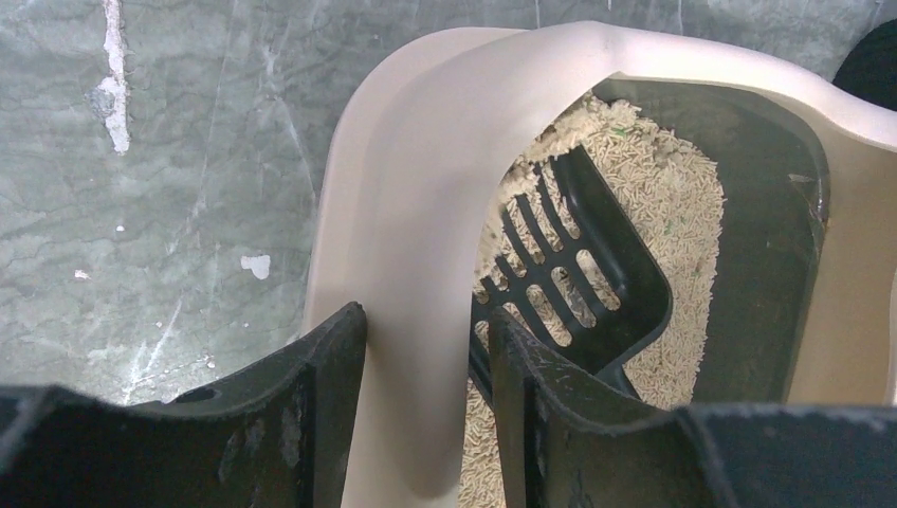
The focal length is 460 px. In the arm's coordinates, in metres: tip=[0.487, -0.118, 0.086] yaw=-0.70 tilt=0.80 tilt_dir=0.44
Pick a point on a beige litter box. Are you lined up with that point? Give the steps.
Beige litter box: pixel (450, 108)
Going straight down, the gripper lands at: (428, 310)
Offset right in the picture ≈ 0.002 m
Offset up in the picture ≈ 0.062 m
Picture right, in the arm's axes = (cos(yaw), sin(yaw)) = (cos(-0.70), sin(-0.70)) = (0.765, -0.644)
Picture up, in the arm's axes = (-sin(yaw), cos(yaw)) = (0.644, 0.765)
Move = offset right × picture right + offset up × picture up = 0.002 × (0.765, -0.644) + 0.062 × (0.644, 0.765) = (0.041, 0.046) m
New position = tip + move = (0.487, -0.118) + (0.041, 0.046) = (0.528, -0.072) m
Length of the move = √(0.041² + 0.046²) = 0.062 m
Lined up (within 0.02 m)? 0.062 ≥ 0.02, so no
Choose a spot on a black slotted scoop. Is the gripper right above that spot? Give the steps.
Black slotted scoop: pixel (624, 328)
Going straight down, the gripper lands at: (428, 310)
Offset right in the picture ≈ 0.114 m
Offset up in the picture ≈ -0.030 m
Picture right, in the arm's axes = (cos(yaw), sin(yaw)) = (cos(-0.70), sin(-0.70)) = (0.765, -0.644)
Picture up, in the arm's axes = (-sin(yaw), cos(yaw)) = (0.644, 0.765)
Move = offset right × picture right + offset up × picture up = 0.114 × (0.765, -0.644) + (-0.030) × (0.644, 0.765) = (0.068, -0.096) m
New position = tip + move = (0.487, -0.118) + (0.068, -0.096) = (0.555, -0.214) m
Length of the move = √(0.068² + (-0.096)²) = 0.118 m
Lined up (within 0.02 m)? 0.118 ≥ 0.02, so no
